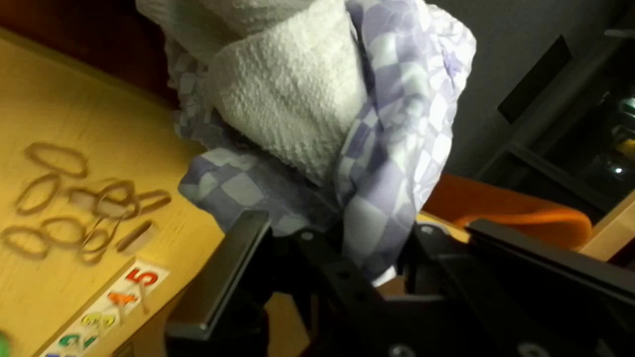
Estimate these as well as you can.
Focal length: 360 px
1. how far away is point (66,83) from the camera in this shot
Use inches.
12.4 inches.
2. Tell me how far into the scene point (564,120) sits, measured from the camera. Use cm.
207.5 centimetres.
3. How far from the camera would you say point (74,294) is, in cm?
45.9 centimetres.
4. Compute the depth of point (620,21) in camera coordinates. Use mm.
1767 millimetres.
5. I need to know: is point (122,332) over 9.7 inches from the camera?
Yes.
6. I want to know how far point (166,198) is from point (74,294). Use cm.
17.9 centimetres.
